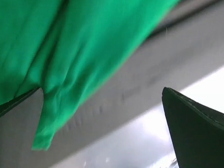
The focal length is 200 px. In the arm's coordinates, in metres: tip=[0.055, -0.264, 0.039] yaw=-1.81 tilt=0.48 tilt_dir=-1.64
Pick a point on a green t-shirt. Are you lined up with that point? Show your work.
Green t-shirt: at (41, 18)
Spot straight below the gripper: (91, 79)
Offset right in the image ~ -0.024 m
Offset up in the image ~ 0.056 m
Image right, in the arm's axes = (cos(yaw), sin(yaw)) = (cos(-1.81), sin(-1.81)) = (-0.237, -0.972)
Image up, in the arm's axes = (-sin(yaw), cos(yaw)) = (0.972, -0.237)
Move = offset right * image right + offset up * image up = -0.024 * (-0.237, -0.972) + 0.056 * (0.972, -0.237) = (0.060, 0.010) m
New position = tip + move = (0.055, -0.264) + (0.060, 0.010) = (0.115, -0.254) m
Length of the move = sqrt(0.060**2 + 0.010**2) = 0.061 m
Lined up (within 0.02 m)? 0.061 >= 0.02, so no
